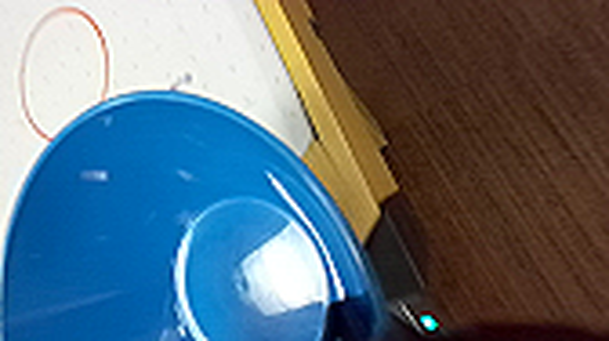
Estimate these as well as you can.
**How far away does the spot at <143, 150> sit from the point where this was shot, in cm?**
The camera is 14.8cm from the spot at <143, 150>.

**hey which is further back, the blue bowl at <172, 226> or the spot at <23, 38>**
The spot at <23, 38>, by depth.

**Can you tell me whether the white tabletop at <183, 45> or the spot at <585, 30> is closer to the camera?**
That would be the white tabletop at <183, 45>.

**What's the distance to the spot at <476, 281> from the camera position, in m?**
The camera is 0.842m from the spot at <476, 281>.

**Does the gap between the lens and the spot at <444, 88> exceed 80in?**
No

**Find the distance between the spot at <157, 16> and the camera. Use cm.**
The depth is 25.4cm.

